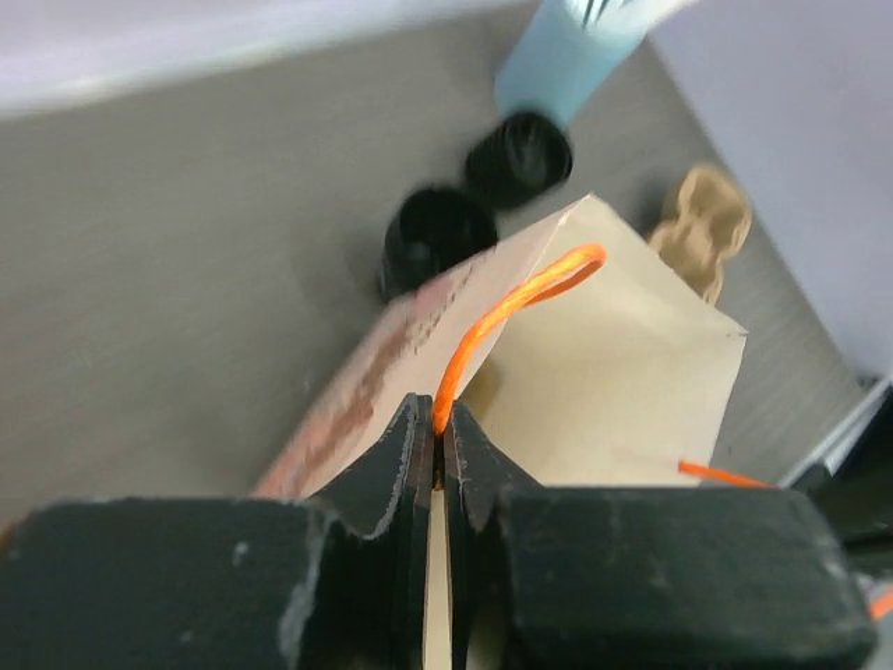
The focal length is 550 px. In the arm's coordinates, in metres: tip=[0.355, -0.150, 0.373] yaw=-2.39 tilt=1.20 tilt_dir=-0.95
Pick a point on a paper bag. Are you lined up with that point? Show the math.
Paper bag: at (639, 342)
Where the gripper would land if it went straight down: (299, 473)
Offset right in the picture ≈ 0.136 m
Offset up in the picture ≈ 0.053 m
Picture right, in the arm's axes = (cos(yaw), sin(yaw)) = (cos(-2.39), sin(-2.39)) = (-0.731, -0.683)
Picture up, in the arm's axes = (-sin(yaw), cos(yaw)) = (0.683, -0.731)
Move = offset right × picture right + offset up × picture up = 0.136 × (-0.731, -0.683) + 0.053 × (0.683, -0.731) = (-0.063, -0.132) m
New position = tip + move = (0.355, -0.150) + (-0.063, -0.132) = (0.292, -0.282) m
Length of the move = √((-0.063)² + (-0.132)²) = 0.146 m
Lined up (within 0.02 m)? 0.146 ≥ 0.02, so no
